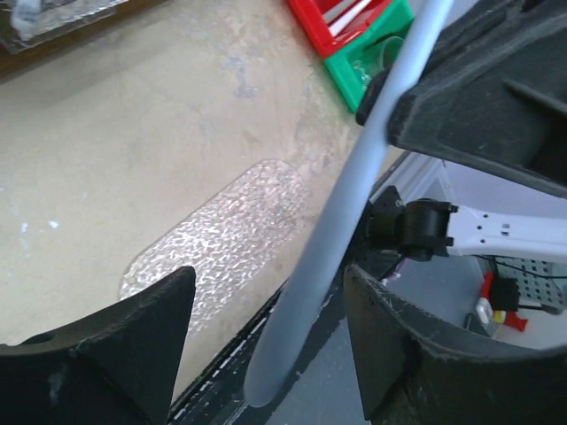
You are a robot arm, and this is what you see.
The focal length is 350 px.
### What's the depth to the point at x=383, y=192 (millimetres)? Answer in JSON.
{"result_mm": 623}

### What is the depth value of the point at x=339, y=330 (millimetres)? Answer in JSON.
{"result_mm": 550}

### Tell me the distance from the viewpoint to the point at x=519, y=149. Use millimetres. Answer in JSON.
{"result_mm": 111}

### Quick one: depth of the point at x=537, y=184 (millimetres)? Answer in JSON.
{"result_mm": 107}

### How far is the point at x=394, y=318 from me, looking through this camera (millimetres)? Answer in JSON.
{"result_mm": 86}

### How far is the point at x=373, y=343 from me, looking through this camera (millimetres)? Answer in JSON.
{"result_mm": 97}

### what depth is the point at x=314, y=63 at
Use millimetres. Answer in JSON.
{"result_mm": 534}

